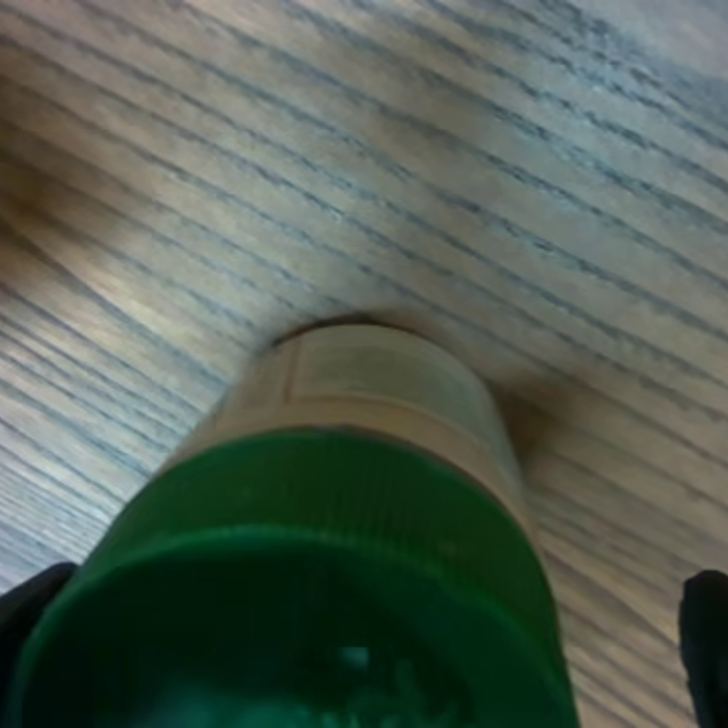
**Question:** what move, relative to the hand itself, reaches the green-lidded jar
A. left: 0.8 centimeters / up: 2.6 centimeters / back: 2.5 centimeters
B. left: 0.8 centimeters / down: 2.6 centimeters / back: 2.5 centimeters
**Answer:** A

